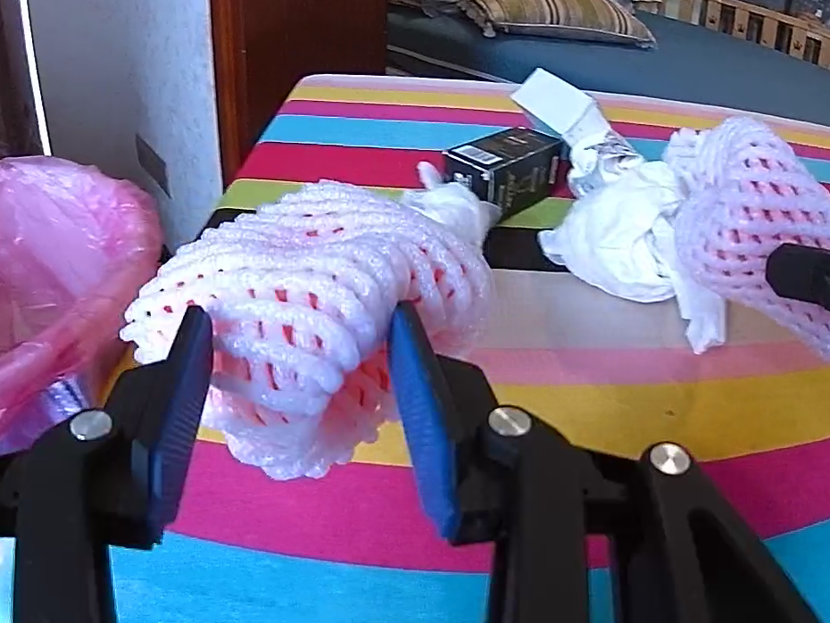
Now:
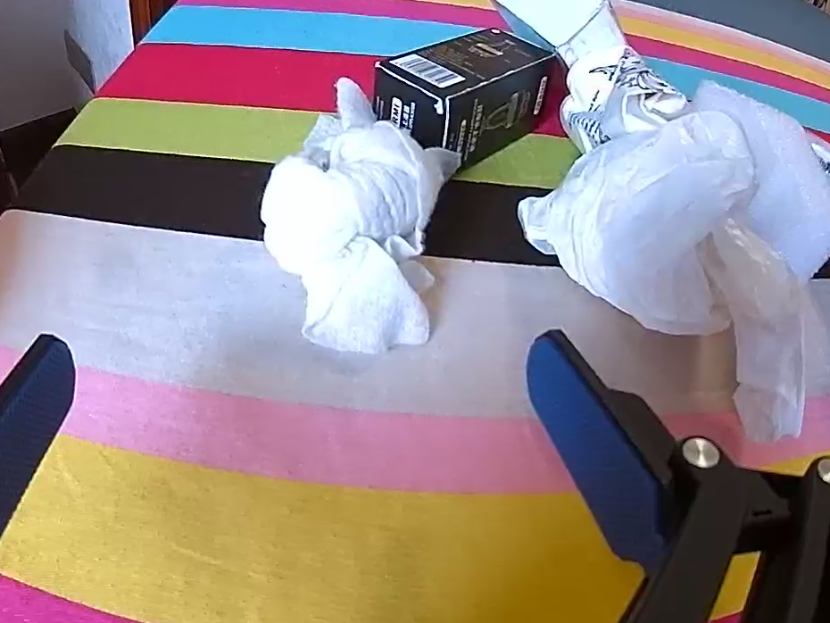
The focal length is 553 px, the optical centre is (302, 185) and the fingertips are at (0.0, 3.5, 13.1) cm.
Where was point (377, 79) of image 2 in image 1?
[445, 161]
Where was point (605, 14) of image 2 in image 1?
[594, 110]
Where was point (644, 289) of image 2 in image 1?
[618, 273]
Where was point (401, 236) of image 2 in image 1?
[469, 245]
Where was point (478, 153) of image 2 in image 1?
[513, 208]
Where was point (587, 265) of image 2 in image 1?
[582, 264]
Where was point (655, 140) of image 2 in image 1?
[618, 183]
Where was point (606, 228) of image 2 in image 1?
[590, 239]
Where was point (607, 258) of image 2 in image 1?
[593, 257]
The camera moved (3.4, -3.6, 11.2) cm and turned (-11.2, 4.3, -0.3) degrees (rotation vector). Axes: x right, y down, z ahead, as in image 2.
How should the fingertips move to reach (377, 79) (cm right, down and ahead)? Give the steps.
In image 1: (445, 161)
Lens distortion: too large to triangulate
Estimated depth ≈ 21.6 cm
Right of the camera = (x − centre x) × depth ÷ focal length = (377 − 302) × 21.6 ÷ 553 = 2.9 cm
Down from the camera = (y − centre y) × depth ÷ focal length = (79 − 185) × 21.6 ÷ 553 = -4.1 cm
From the fingertips = (right, down, depth) − fingertips = (2.9, -4.1, 21.6) − (0.0, 3.5, 13.1) = (2.9, -7.6, 8.5) cm
Would the fingertips close on that exact spot? no
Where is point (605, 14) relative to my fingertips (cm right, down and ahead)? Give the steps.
In image 1: (594, 110)
Lens distortion: too large to triangulate
Estimated depth ≈ 20.9 cm
Right of the camera ≈ 13.4 cm
Down from the camera ≈ -7.5 cm
From the fingertips = (right, down, depth) − fingertips = (13.4, -7.5, 20.9) − (0.0, 3.5, 13.1) = (13.4, -11.0, 7.8) cm
Would the fingertips close on that exact spot? no
